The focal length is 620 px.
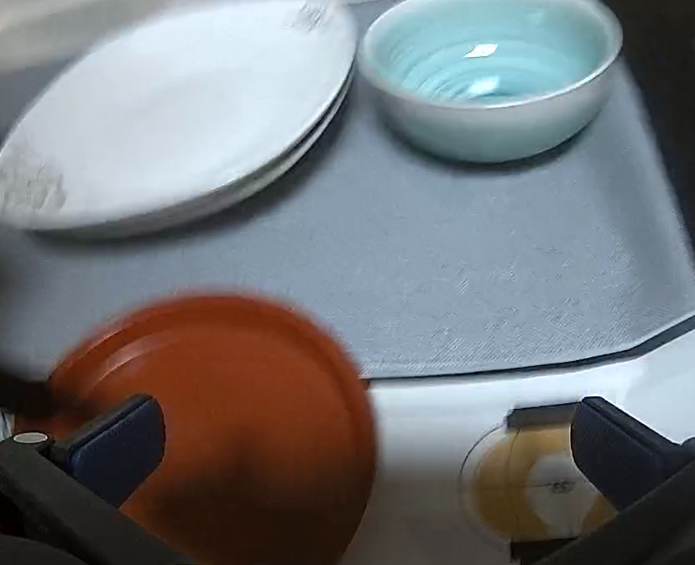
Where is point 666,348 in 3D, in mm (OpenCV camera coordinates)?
(110, 24, 197)

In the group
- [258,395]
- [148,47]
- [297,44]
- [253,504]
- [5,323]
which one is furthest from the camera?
[148,47]

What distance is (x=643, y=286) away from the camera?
21.8 cm

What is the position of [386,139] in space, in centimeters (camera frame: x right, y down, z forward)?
(1.9, -7.1, 30.8)

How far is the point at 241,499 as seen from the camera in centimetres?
20.3

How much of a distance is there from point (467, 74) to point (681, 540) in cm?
28.9

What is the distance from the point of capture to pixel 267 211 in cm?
29.6

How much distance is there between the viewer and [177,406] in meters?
0.232

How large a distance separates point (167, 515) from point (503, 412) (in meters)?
0.122

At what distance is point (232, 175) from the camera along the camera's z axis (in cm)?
26.0

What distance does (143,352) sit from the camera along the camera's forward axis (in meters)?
0.250

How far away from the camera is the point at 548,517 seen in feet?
0.596

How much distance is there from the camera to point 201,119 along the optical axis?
354mm

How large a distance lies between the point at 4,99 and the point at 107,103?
5.36 inches

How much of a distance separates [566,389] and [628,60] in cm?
20.9

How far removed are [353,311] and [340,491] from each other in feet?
0.254

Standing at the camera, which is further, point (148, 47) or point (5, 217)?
point (148, 47)

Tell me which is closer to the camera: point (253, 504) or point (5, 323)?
point (253, 504)

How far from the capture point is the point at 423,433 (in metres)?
0.210

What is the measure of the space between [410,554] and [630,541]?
0.134 m

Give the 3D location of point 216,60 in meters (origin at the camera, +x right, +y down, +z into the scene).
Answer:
(-0.085, -0.142, 0.383)

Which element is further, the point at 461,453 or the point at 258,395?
the point at 258,395

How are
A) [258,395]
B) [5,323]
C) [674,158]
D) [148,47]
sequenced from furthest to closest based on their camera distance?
[148,47] > [5,323] > [674,158] > [258,395]
